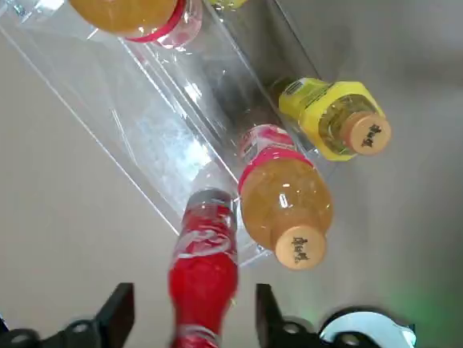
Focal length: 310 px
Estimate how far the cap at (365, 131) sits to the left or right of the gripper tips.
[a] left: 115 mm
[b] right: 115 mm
[b]

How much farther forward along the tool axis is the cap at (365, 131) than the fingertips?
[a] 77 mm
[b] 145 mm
[a]

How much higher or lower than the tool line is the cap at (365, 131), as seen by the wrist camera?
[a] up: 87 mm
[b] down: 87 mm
[a]

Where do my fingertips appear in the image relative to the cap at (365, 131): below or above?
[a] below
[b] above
[a]

